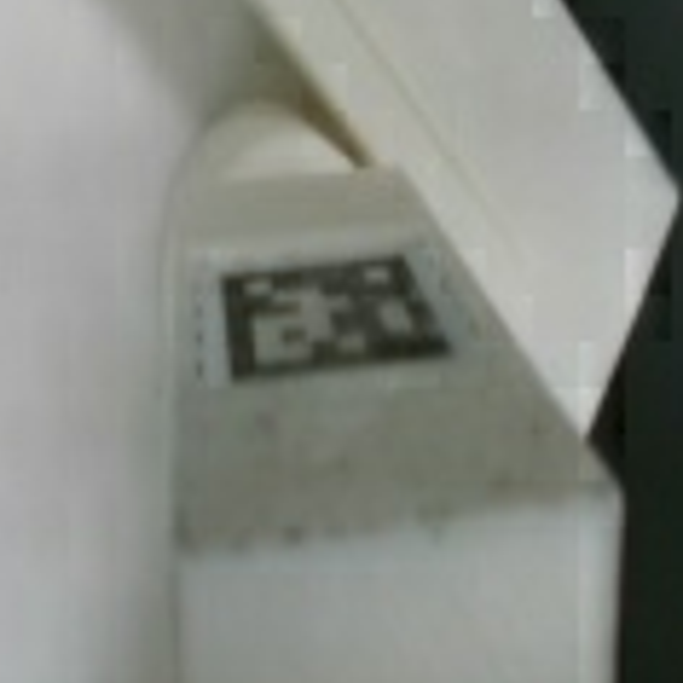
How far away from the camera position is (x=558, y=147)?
0.455 ft

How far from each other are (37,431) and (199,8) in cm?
4.7

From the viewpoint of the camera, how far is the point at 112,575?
156 millimetres

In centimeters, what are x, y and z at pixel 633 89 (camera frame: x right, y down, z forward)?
(5.4, -2.6, 17.1)

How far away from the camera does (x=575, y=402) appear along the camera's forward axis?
146mm

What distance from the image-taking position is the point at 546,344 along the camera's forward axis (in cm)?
14.3

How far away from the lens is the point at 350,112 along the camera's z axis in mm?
129

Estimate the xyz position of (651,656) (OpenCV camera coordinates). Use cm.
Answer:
(6.3, 3.6, 18.9)

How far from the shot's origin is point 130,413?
15.3 cm

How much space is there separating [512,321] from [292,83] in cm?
4.3

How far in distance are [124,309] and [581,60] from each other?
76 mm

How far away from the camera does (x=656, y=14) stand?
17.0cm

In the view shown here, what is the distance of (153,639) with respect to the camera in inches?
6.28

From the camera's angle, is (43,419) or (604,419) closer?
(43,419)

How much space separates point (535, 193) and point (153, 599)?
0.075 m

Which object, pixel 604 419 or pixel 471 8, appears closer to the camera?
pixel 471 8

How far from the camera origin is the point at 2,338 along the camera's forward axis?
146mm

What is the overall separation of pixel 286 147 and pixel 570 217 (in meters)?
0.044

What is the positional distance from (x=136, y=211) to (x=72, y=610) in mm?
40

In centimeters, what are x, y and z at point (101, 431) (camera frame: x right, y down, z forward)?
(-4.0, 0.8, 15.2)
